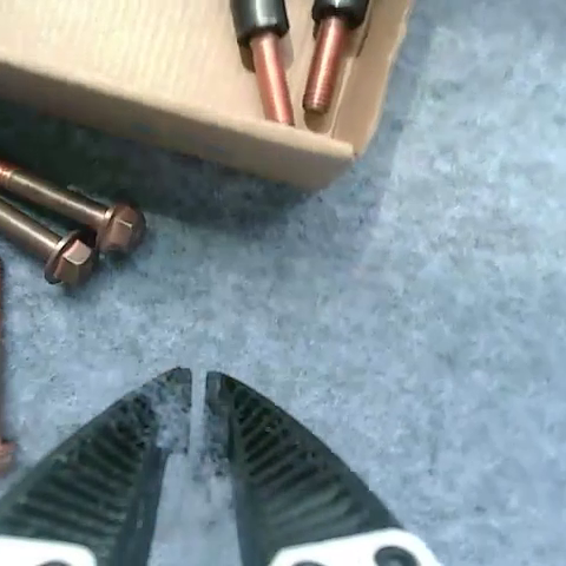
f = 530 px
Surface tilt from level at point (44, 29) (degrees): 0
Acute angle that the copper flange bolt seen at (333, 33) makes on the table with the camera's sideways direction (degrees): 78
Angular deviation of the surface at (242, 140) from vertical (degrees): 1
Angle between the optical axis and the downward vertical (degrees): 6
